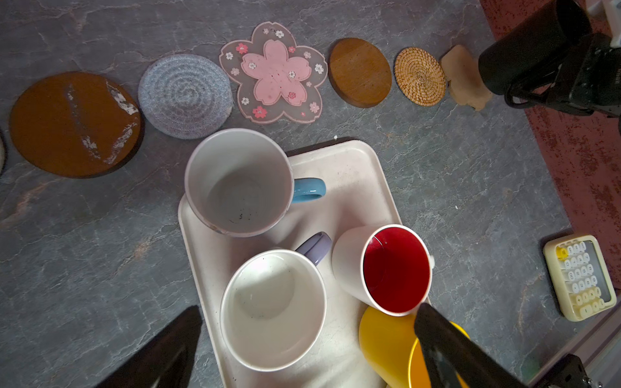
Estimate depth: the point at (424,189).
About 13.9 in.
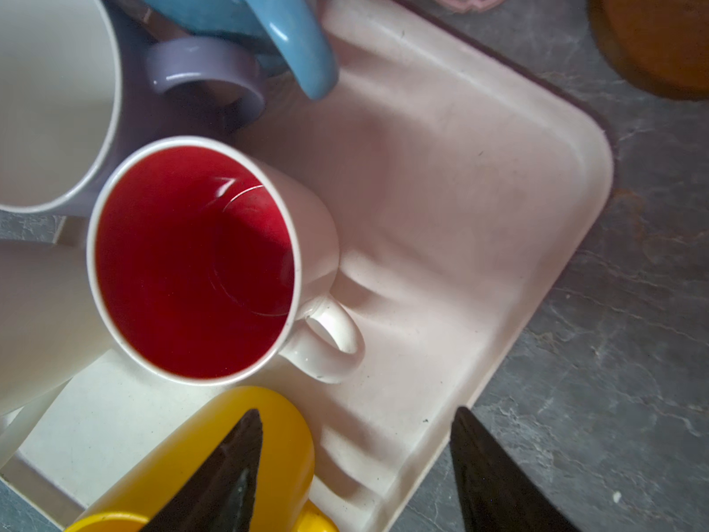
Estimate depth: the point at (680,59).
About 5.7 in.
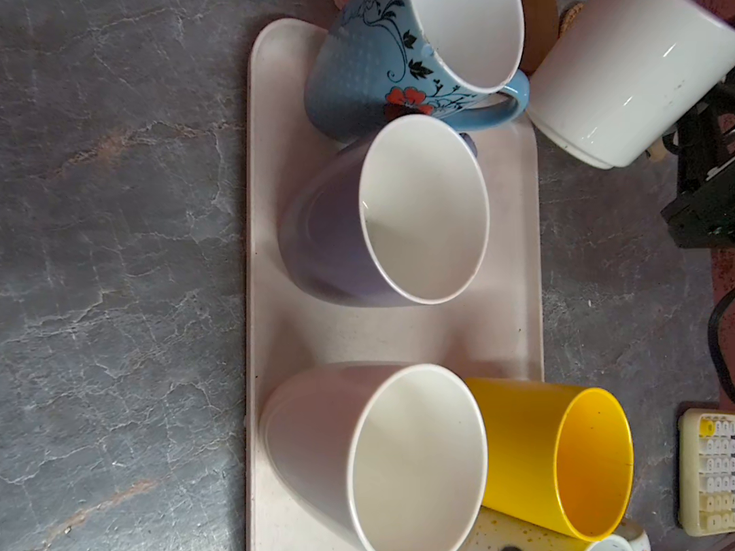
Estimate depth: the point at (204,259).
About 9.9 in.
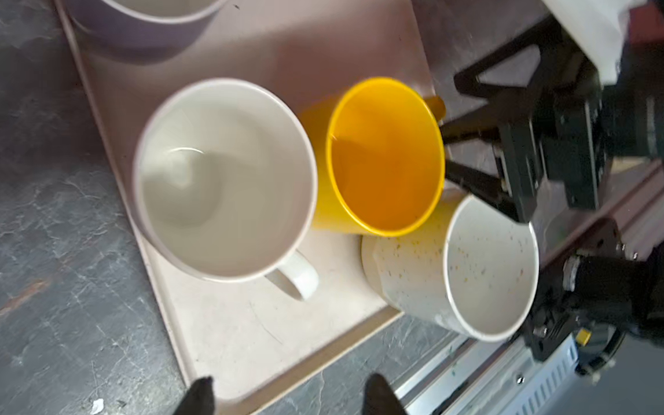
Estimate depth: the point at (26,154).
About 8.0 in.
